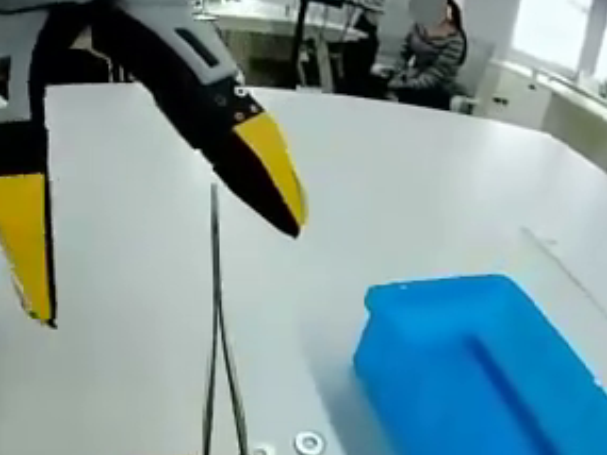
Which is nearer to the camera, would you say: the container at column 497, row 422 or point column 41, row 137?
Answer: point column 41, row 137
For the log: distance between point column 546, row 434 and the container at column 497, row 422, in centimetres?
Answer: 3.7
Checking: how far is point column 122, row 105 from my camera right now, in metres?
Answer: 0.579
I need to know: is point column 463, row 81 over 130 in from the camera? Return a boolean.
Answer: False
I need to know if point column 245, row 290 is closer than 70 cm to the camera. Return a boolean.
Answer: True
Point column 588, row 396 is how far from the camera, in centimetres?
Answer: 21.1
